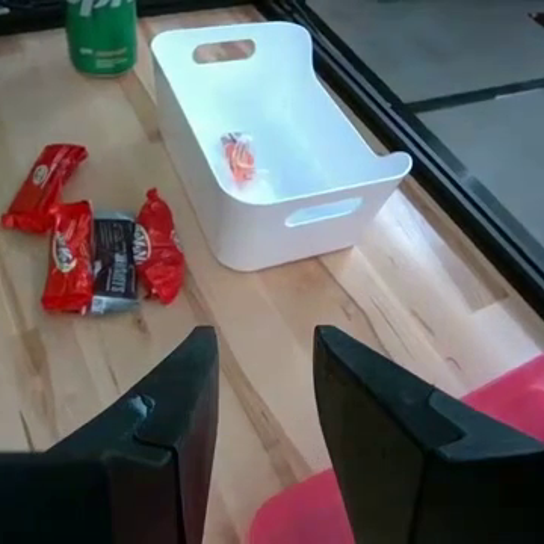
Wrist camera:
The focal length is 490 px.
Along the gripper's pointing direction, the white basket at pixel (269, 135) lies ahead of the fingertips by 0.363 metres.
Measured at the fingertips, my distance to the single small orange sweet at pixel (239, 156) is 0.309 metres.
